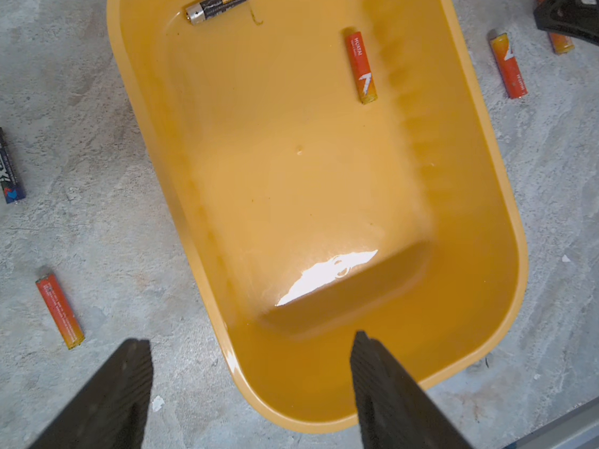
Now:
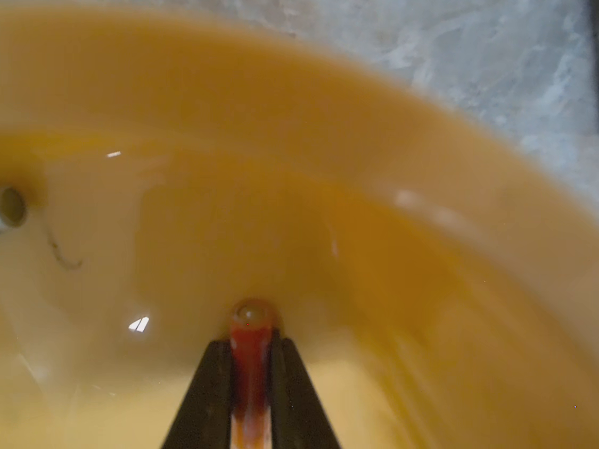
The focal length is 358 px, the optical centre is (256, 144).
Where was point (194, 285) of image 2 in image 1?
[337, 12]
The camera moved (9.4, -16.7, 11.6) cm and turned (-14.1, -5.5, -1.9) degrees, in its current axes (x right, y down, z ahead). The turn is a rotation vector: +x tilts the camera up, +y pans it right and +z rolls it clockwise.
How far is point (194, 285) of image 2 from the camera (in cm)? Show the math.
Match in image 1: (337, 12)
Lens distortion: small, but non-square pixels can throw off triangulation
Depth ≈ 8.8 cm
